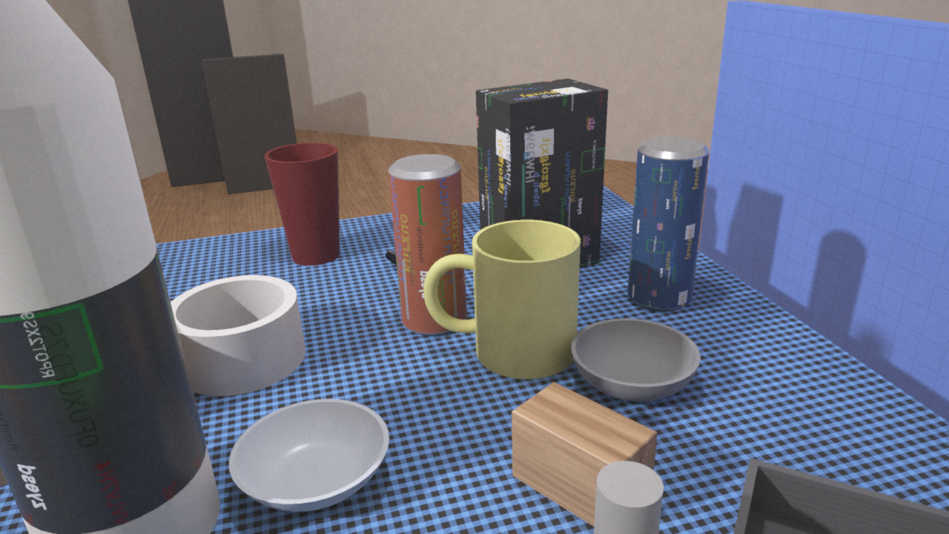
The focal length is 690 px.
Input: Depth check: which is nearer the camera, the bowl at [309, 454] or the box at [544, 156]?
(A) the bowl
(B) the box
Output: A
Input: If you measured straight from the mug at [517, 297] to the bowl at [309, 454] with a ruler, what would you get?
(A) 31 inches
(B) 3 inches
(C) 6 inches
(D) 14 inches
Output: C
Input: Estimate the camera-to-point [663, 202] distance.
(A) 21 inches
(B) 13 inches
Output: A
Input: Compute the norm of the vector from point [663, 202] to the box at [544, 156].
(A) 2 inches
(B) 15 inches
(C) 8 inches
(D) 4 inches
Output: D
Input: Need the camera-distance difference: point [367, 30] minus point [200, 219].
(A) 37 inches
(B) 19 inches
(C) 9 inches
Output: A
